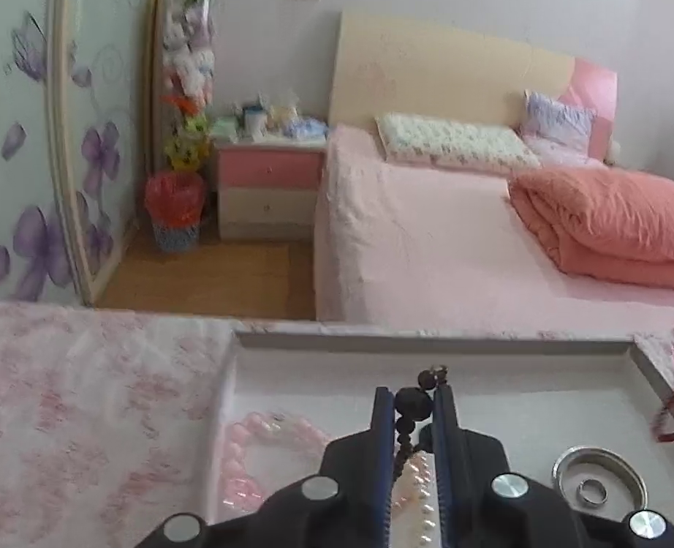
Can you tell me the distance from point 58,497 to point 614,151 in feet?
8.893

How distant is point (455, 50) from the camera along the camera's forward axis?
1.894 metres

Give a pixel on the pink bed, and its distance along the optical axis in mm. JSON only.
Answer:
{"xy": [416, 246], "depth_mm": 1171}

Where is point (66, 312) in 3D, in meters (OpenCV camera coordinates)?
(-0.249, 0.031, 0.355)

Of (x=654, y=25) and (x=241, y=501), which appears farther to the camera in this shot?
(x=654, y=25)

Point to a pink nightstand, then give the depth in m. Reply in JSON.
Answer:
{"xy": [267, 181], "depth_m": 1.888}

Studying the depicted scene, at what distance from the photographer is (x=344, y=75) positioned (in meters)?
1.936

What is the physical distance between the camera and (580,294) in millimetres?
1044

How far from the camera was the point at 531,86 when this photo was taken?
1968 mm

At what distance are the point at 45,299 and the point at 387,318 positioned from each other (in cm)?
110.7

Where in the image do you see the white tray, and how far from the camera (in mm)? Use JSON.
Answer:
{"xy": [513, 399], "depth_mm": 307}

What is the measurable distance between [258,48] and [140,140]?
0.700 meters

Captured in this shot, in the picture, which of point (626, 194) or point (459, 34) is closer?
point (626, 194)

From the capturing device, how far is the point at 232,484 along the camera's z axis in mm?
225

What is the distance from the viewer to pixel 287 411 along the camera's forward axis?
28.7 cm

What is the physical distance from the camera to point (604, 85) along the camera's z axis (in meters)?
1.955

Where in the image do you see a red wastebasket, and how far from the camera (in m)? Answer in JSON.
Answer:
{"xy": [175, 210], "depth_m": 1.791}

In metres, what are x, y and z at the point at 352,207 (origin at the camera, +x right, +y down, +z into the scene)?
(0.045, -0.200, 1.347)

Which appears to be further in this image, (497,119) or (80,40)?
(497,119)

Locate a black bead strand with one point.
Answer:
[409, 426]

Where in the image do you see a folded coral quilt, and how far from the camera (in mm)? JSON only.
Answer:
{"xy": [628, 232], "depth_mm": 1019}

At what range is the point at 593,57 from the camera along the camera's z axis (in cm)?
194.4

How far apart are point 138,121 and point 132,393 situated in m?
1.952
